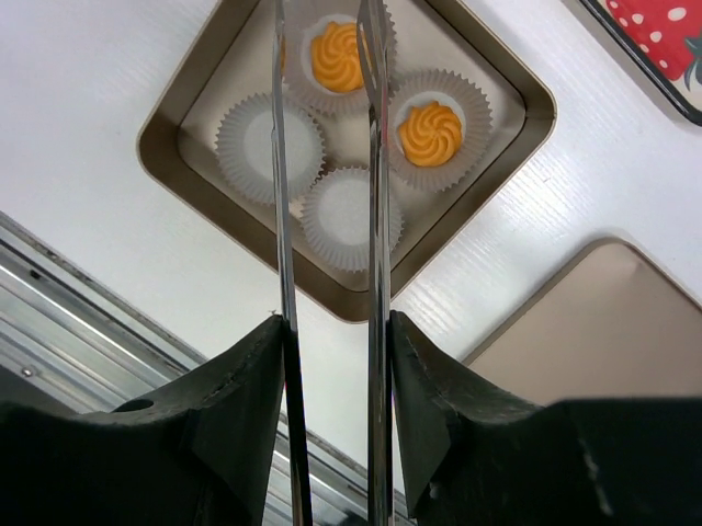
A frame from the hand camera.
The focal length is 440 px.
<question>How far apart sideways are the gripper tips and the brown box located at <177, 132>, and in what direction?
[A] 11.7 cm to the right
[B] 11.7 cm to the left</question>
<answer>B</answer>
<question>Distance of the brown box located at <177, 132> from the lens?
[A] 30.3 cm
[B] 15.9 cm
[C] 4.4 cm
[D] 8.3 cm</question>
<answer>A</answer>
